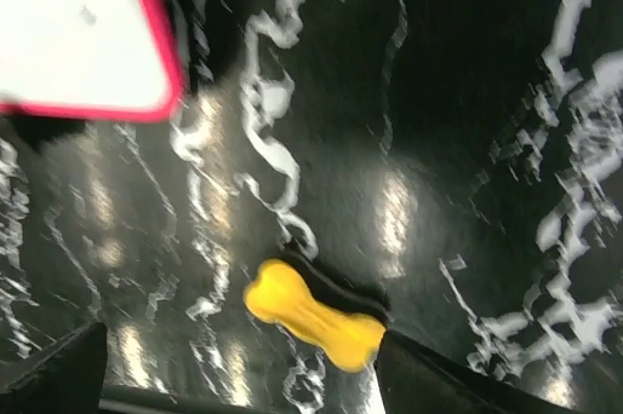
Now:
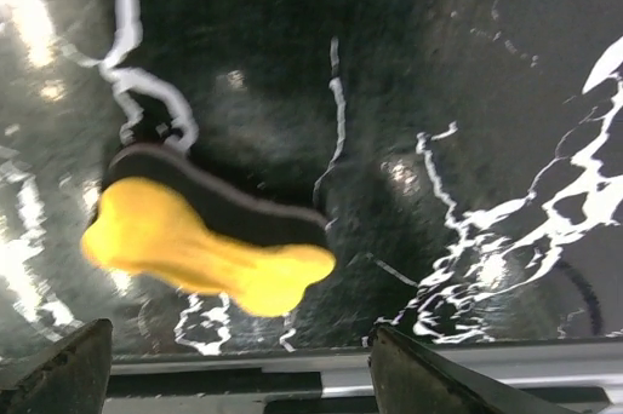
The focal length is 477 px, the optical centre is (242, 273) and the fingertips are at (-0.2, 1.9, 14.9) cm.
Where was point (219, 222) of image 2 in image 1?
[321, 296]
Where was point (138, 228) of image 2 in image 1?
[277, 292]
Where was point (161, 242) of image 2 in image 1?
[288, 302]
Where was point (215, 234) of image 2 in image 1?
[317, 301]
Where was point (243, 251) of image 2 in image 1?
[331, 314]
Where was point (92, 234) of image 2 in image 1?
[253, 293]
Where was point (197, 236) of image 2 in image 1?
[307, 302]
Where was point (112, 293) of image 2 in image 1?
[252, 349]
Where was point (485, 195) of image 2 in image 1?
[495, 312]
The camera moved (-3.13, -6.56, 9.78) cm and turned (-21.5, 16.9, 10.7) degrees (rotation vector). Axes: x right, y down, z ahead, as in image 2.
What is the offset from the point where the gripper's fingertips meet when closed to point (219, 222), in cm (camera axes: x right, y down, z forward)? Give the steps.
Match in image 1: (321, 296)
Lens distortion: small
With the camera's turn undone = (321, 296) rotated by (21.5, -16.9, -10.7) degrees = (164, 109)
Parallax in y = 109 - 222 = -113 px
Pixels from centre = 109 - 273 = -164 px
Depth = (focal length * move down - pixels from centre * move ahead) / parallax = (477 * (-6.56) - (-164) * 9.78) / (-113) = (-3129.12 - (-1603.92)) / (-113) = -1525.2 / (-113) = 13.5 cm
Right of the camera = (x - centre x) * depth / focal length = (219 - 242) * 13.5 / 477 = -0.7 cm
Down from the camera = (y - centre y) * depth / focal length = (222 - 273) * 13.5 / 477 = -1.4 cm
From the fingertips = (right, down, depth) - fingertips = (-0.7, -1.4, 13.5) - (-0.2, 1.9, 14.9) = (-0.5, -3.3, -1.4) cm
If I closed now, would that point be between the fingertips? no
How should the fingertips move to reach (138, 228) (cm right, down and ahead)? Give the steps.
Match in image 1: (277, 292)
Lens distortion: small
With the camera's turn undone = (277, 292) rotated by (21.5, -16.9, -10.7) degrees = (117, 111)
Parallax in y = 111 - 228 = -117 px
Pixels from centre = 111 - 273 = -162 px
Depth = (focal length * move down - pixels from centre * move ahead) / parallax = (477 * (-6.56) - (-162) * 9.78) / (-117) = (-3129.12 - (-1584.36)) / (-117) = -1544.76 / (-117) = 13.2 cm
Right of the camera = (x - centre x) * depth / focal length = (138 - 242) * 13.2 / 477 = -2.9 cm
Down from the camera = (y - centre y) * depth / focal length = (228 - 273) * 13.2 / 477 = -1.2 cm
From the fingertips = (right, down, depth) - fingertips = (-2.9, -1.2, 13.2) - (-0.2, 1.9, 14.9) = (-2.7, -3.1, -1.7) cm
If I closed now, would that point be between the fingertips? no
